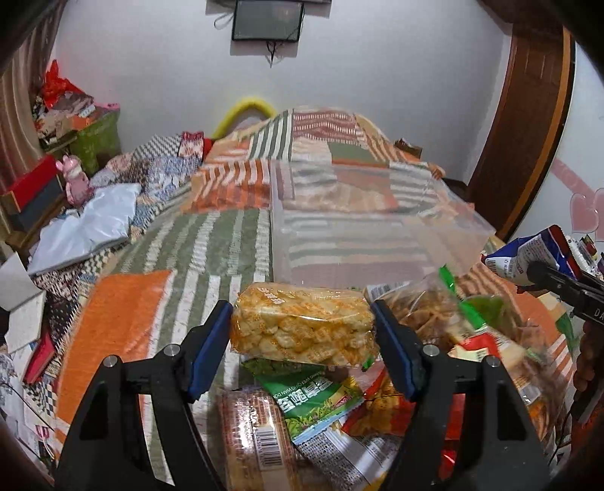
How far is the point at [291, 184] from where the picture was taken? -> Around 38.0 cm
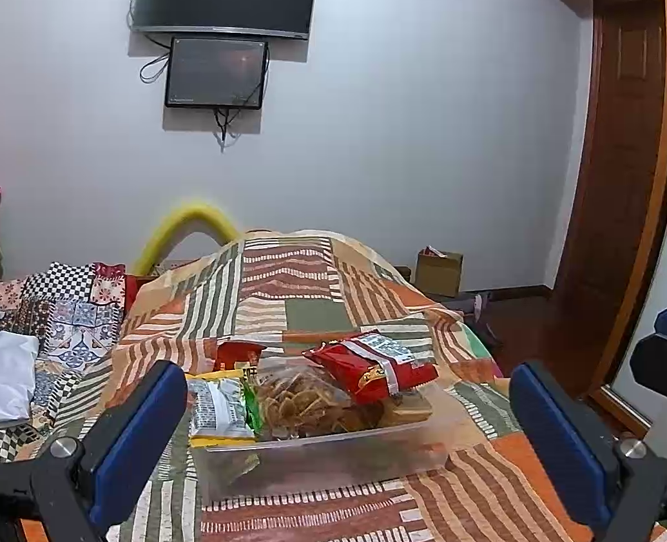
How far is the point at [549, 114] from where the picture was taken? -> Around 194.9 cm
